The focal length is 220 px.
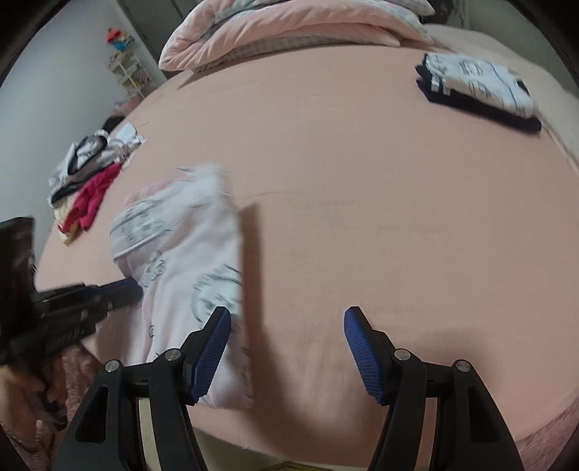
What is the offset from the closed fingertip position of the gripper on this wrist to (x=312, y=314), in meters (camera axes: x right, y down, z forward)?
(0.015, 0.006, 0.020)

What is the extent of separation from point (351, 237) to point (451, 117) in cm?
23.7

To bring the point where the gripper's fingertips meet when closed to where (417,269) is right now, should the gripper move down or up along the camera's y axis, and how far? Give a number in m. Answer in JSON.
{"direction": "up", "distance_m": 0.024}

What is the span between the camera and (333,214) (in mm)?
180

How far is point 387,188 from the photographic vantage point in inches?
6.92

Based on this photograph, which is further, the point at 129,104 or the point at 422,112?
the point at 129,104

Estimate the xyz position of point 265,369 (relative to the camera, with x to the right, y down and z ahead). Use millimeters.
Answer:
(-16, 82, 140)

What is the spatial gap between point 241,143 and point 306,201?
0.493 ft

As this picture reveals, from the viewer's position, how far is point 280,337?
148mm

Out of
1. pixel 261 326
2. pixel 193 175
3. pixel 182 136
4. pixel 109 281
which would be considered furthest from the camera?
pixel 182 136

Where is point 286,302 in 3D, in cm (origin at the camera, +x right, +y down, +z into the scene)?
(-0.1, 3.7, 15.8)

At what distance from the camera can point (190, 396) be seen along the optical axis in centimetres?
6.1

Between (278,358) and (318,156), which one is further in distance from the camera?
(318,156)

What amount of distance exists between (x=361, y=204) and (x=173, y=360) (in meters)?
0.169

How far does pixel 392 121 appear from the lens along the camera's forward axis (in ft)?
0.705

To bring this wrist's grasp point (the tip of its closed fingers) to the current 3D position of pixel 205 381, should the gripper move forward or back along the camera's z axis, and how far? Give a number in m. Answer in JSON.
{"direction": "back", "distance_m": 0.054}

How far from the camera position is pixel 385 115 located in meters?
0.223

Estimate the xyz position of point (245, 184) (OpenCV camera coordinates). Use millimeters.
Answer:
(-45, -70, 227)

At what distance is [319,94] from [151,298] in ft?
1.165

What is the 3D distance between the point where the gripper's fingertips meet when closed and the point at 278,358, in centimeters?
4.0

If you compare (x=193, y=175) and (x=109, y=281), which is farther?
(x=109, y=281)

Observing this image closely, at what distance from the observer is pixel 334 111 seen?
251 mm

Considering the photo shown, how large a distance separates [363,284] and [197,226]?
0.137 metres

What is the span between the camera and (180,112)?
0.450 m

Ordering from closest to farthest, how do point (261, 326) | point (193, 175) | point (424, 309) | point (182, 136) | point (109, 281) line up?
1. point (424, 309)
2. point (261, 326)
3. point (193, 175)
4. point (109, 281)
5. point (182, 136)

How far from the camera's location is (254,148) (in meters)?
0.256

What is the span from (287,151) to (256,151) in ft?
0.140
